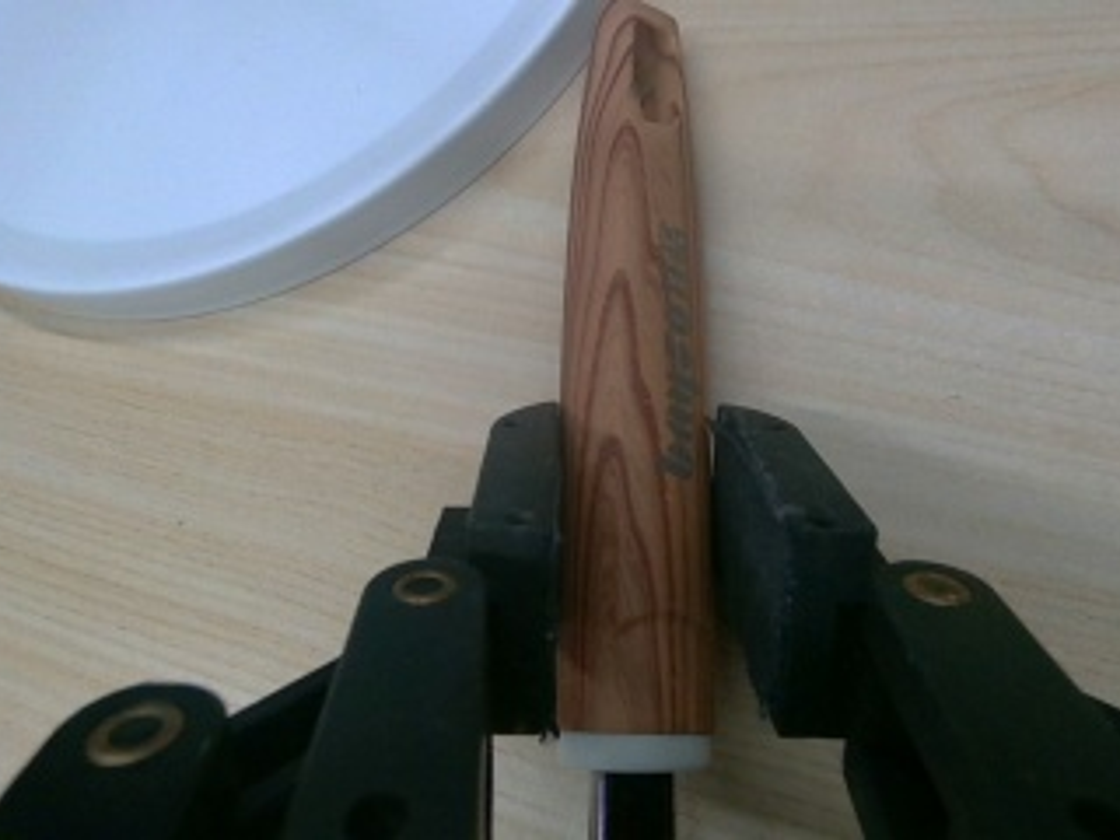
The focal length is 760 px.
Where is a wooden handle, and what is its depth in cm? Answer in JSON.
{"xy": [638, 582], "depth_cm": 8.4}
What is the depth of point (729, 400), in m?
0.122
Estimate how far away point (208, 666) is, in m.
0.133
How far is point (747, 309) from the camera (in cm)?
12.5
